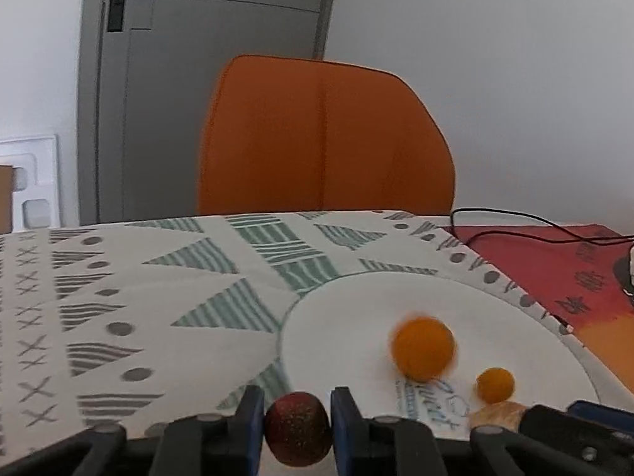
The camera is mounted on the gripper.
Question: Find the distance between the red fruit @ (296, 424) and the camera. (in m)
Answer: Approx. 0.129 m

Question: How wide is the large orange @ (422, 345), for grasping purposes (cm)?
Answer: Approx. 4.1 cm

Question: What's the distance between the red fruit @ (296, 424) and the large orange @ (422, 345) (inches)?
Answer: Approx. 6.8 in

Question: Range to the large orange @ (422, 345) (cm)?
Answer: Approx. 28.2 cm

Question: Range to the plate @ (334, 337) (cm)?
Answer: Approx. 29.8 cm

